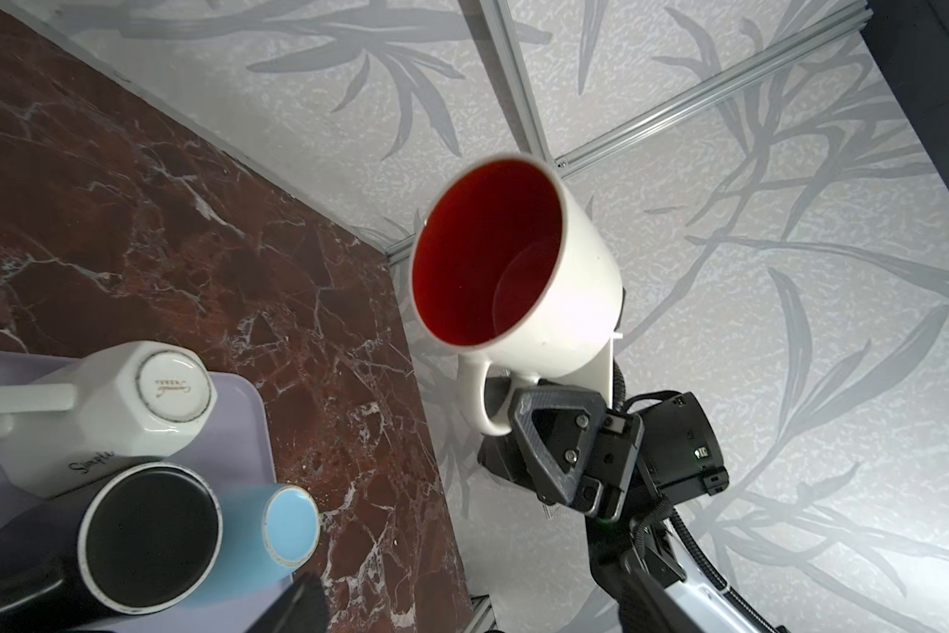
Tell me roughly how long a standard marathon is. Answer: A standard marathon is about 42.2 kilometres, or 26.2 miles, long.
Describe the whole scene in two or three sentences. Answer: A black robot gripper holds a white mug with a red interior in front of walls covered in pale wallpaper with grey leaf patterns. On a dark reddish-brown marbled surface, a light purple tray carries a white mug, a black cup-like item and a light blue one, all upside down or on their sides. The view is tilted, so the surface appears along the left side.
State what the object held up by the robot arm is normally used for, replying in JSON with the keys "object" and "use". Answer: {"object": "mug", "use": "holding drinks such as tea or coffee"}
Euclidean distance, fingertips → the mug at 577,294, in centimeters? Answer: 11.9
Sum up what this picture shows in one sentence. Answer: A robot arm is holding a mug by its handle area beside a marbled surface where a tray of other drinkware sits.
